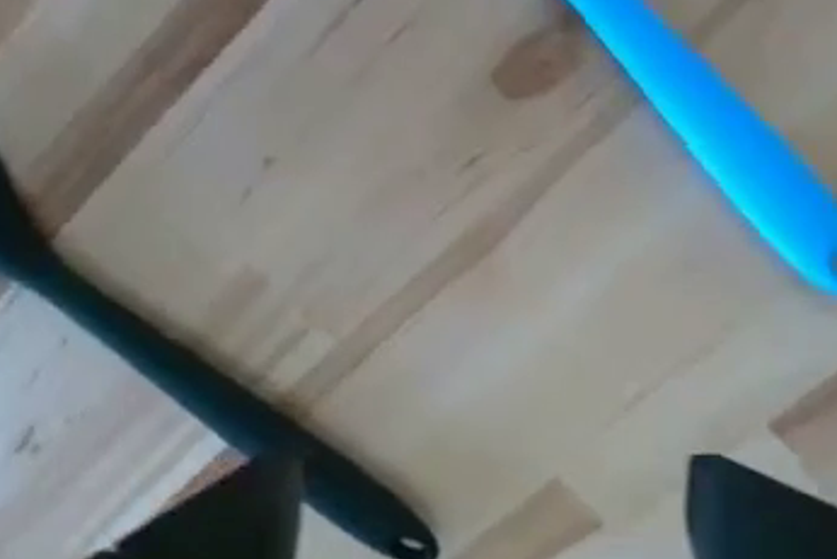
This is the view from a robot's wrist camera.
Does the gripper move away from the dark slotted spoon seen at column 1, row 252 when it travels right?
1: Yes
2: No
1: Yes

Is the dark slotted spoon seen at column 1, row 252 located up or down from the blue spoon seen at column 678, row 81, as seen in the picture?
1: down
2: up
1: down

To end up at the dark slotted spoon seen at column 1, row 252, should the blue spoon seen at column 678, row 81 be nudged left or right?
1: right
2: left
2: left

